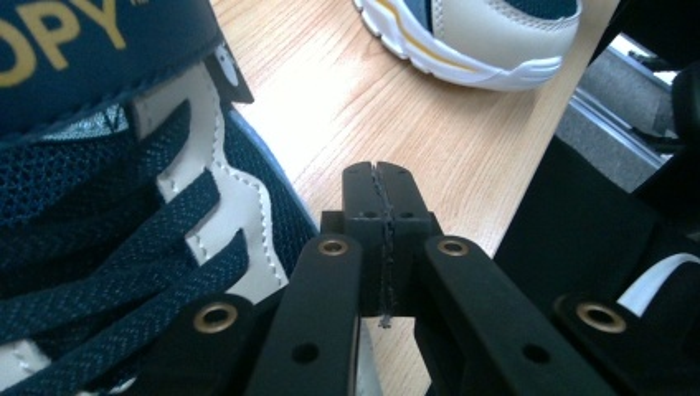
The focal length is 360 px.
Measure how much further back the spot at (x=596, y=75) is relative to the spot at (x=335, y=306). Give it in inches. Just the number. 48.9
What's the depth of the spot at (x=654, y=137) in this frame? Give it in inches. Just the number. 49.0
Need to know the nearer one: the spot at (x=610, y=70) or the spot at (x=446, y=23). spot at (x=446, y=23)
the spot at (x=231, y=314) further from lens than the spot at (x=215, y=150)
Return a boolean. false
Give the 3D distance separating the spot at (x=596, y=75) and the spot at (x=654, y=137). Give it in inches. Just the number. 11.7
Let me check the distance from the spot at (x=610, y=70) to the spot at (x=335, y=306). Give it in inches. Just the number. 66.4
